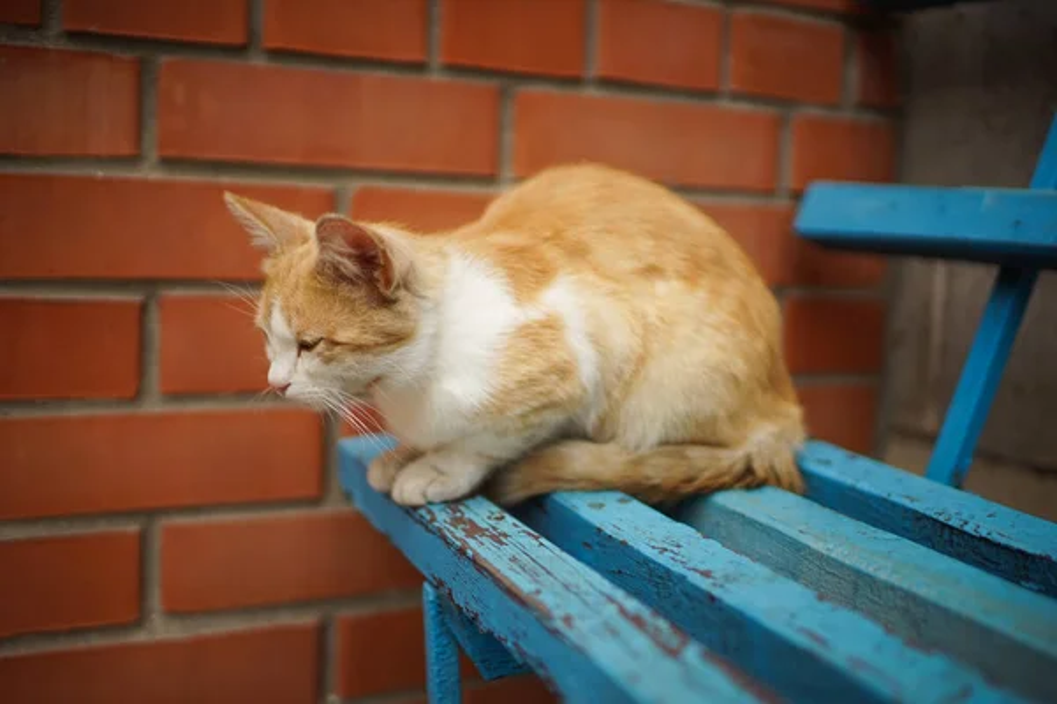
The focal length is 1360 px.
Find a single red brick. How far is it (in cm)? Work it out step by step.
Pixel: (325, 117)
Opposite edges: (159, 106), (497, 131)
Size in pixels = sqrt((497 - 159)^2 + (131 - 106)^2) = 339 px
Real size: about 25.0 cm
Distance from the camera = focal length * real size / size in pixels = 1360 * 25.0 / 339 = 100.3 cm
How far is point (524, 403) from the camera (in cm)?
88.0
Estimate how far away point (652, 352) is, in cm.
91.4
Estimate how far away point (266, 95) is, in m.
0.986
